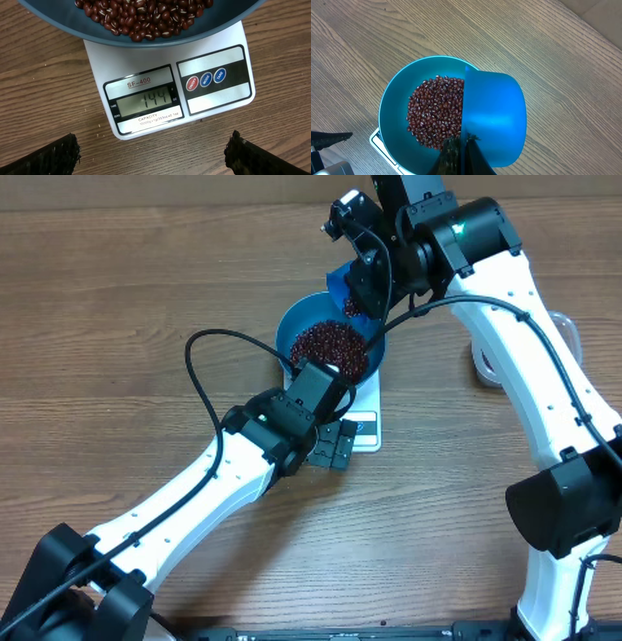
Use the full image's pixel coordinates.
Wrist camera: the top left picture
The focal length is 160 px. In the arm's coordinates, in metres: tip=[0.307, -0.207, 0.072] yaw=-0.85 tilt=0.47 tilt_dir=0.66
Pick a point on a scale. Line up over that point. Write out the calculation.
Scale: pixel (214, 105)
Where the gripper would land: (153, 122)
Gap right in the picture ≈ 0.063 m
Gap up in the picture ≈ 0.017 m
Picture right, in the arm's axes = (cos(yaw), sin(yaw)) = (cos(-0.85), sin(-0.85)) = (0.660, -0.751)
Picture up, in the arm's axes = (-sin(yaw), cos(yaw)) = (0.751, 0.660)
Move = gap right · picture right + gap up · picture up = 0.063 · (0.660, -0.751) + 0.017 · (0.751, 0.660) = (0.054, -0.036) m
New position = tip + move = (0.307, -0.207) + (0.054, -0.036) = (0.361, -0.243) m
Length of the move = √(0.054² + (-0.036)²) = 0.065 m
Lined up to begin with (within 0.02 m)? 0.065 ≥ 0.02, so no
